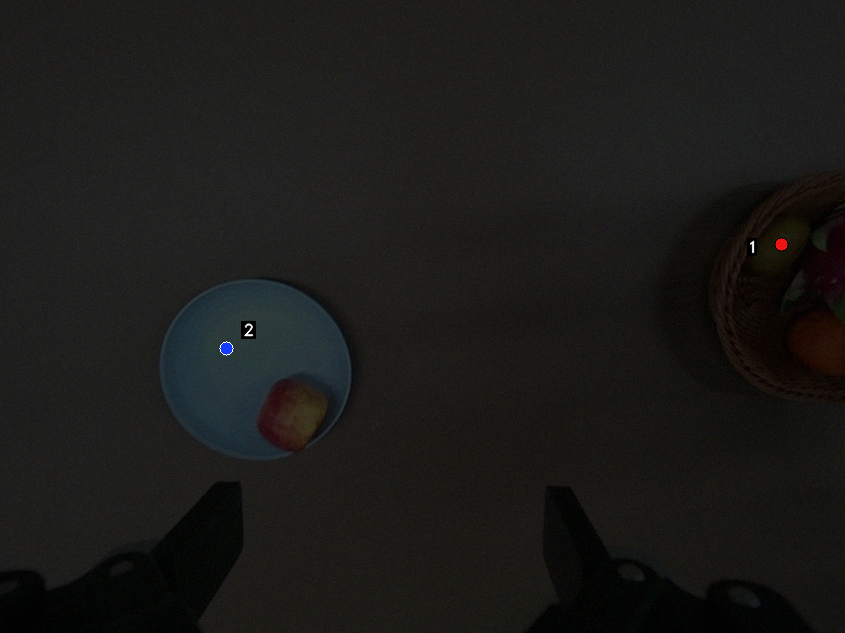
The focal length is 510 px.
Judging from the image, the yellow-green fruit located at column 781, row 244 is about sixty-seven millimetres long.
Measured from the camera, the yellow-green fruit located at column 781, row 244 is five hundred thirteen millimetres away.
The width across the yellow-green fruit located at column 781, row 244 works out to forty-three millimetres.
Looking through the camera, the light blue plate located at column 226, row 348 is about five hundred fifty millimetres away.
